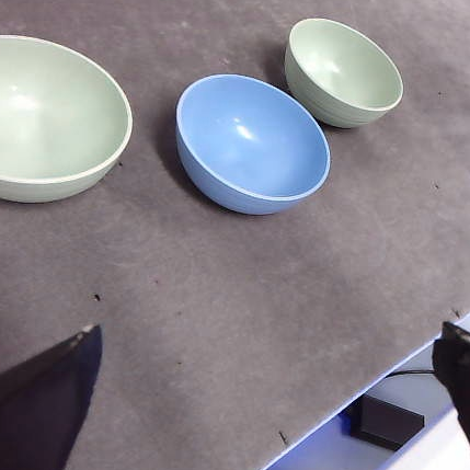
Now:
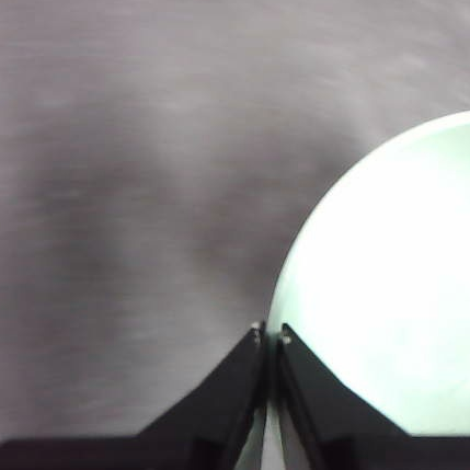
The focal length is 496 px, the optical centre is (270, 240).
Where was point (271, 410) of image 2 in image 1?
on the gripper
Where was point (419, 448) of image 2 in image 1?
on the gripper
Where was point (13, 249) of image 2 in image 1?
out of view
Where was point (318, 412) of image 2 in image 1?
on the gripper
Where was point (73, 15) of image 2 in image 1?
out of view
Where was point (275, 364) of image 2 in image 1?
on the gripper
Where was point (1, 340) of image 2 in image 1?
out of view
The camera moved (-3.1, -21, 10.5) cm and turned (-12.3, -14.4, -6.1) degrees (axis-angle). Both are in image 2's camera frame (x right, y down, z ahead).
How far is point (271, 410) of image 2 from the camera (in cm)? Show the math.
Same point in image 1: it moves with the camera, so can't triangulate
Depth ~ 12.1 cm
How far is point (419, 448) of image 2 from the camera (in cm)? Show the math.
Same point in image 1: it moves with the camera, so can't triangulate
Depth ~ 5.6 cm
